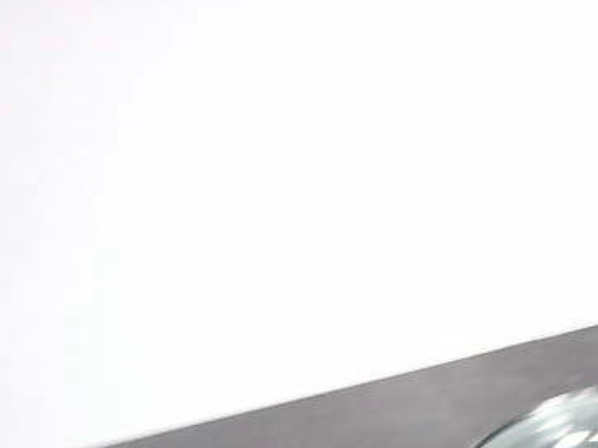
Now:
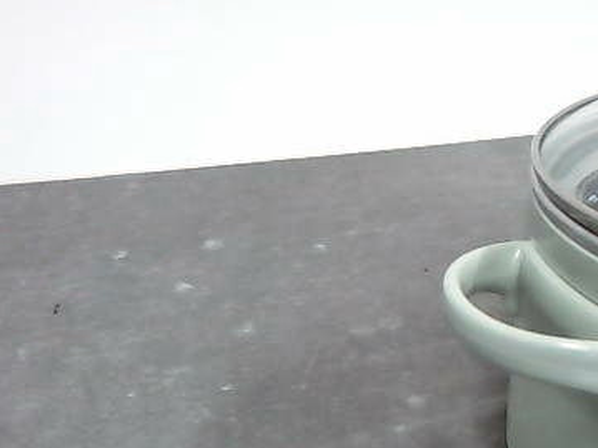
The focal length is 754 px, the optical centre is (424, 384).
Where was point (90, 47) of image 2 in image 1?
[68, 348]
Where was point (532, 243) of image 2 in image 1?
out of view
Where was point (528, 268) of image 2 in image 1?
out of view
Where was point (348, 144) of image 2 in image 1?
[302, 388]
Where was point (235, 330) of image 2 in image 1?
out of view
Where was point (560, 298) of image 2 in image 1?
out of view
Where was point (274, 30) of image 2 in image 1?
[227, 311]
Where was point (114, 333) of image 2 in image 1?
out of view
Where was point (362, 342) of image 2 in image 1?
out of view
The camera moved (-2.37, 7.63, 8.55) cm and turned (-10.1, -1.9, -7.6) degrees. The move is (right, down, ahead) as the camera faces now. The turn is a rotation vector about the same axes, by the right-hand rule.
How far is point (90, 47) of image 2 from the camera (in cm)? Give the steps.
Same point in image 1: (68, 348)
Lens distortion: small
With the camera's turn undone = (68, 348) rotated by (10.1, 1.9, 7.6) degrees = (105, 168)
Parallax in y = 168 - 47 = 121 px
Pixels from centre = 168 - 384 = -216 px
Depth = (focal length · move down - pixels from centre · move ahead) / parallax = (754 · 7.63 - (-216) · 8.55) / 121 = (5753.02 - (-1846.8)) / 121 = 7599.82 / 121 = 62.8 cm
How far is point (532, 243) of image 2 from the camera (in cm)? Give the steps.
Same point in image 1: out of view, so can't triangulate
Estimated depth ≈ 22.8 cm
